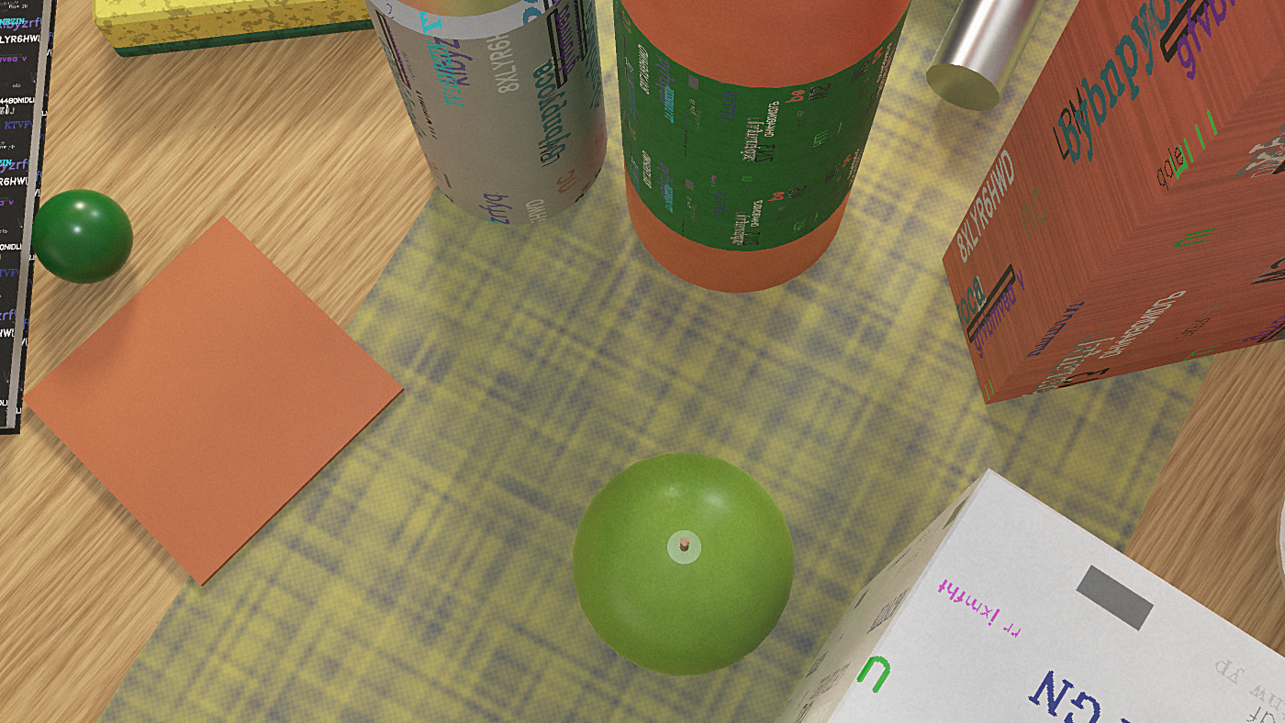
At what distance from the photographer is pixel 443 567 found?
460 millimetres

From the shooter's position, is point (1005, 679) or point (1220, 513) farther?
point (1220, 513)

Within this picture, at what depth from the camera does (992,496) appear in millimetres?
264

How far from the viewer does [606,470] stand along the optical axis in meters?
0.468

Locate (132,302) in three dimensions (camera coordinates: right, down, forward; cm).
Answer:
(-17.3, -2.0, 48.4)

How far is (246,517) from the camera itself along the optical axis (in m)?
0.463

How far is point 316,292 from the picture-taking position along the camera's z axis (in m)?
0.489

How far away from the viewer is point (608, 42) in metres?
0.511

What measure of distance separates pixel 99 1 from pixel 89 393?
13.6 cm

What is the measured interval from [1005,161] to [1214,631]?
176 mm

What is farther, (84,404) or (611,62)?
(611,62)

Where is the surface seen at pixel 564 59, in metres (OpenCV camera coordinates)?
(-0.022, -0.084, 0.396)

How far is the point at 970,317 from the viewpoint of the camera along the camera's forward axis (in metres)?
0.466

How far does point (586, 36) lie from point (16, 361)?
0.228 meters

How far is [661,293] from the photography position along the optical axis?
485mm

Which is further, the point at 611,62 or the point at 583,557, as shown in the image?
the point at 611,62

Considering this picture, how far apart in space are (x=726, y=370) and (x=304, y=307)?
14.4 cm

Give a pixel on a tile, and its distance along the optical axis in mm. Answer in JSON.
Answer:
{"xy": [212, 398], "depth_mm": 474}
